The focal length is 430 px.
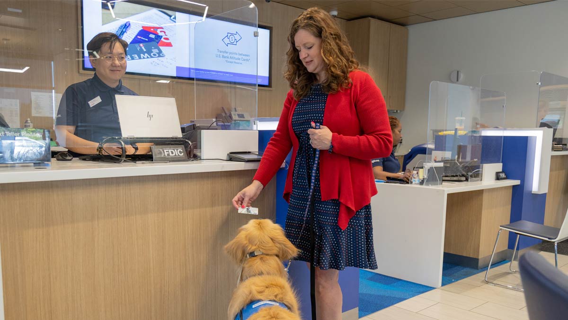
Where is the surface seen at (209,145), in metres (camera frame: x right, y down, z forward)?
(-0.36, -0.07, 2.09)

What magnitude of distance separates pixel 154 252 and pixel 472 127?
3405 millimetres

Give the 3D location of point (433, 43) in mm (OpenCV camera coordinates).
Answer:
(2503, -1946, 7250)

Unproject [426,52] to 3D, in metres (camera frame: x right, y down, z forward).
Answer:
(2.41, -1.82, 7.35)

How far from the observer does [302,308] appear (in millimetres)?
2277

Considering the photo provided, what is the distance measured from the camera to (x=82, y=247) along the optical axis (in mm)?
1574

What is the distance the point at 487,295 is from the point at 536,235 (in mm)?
567

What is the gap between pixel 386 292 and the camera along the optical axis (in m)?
3.28

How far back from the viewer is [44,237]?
1.48m

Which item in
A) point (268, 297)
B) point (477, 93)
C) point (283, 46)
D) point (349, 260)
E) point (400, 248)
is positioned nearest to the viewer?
point (268, 297)

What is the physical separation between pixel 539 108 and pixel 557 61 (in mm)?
1472

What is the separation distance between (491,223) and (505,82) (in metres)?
2.44

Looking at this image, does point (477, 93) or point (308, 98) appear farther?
point (477, 93)

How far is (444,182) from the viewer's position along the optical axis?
3832 millimetres

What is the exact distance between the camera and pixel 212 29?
287 centimetres

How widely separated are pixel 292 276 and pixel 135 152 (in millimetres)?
1000

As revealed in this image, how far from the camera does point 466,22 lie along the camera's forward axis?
6.85m

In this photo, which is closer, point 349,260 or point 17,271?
point 17,271

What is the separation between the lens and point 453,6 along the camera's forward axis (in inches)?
249

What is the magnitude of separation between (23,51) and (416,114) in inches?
251

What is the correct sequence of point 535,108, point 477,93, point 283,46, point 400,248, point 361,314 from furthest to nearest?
point 283,46
point 535,108
point 477,93
point 400,248
point 361,314

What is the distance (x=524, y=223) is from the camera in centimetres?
359

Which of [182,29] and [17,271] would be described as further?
[182,29]
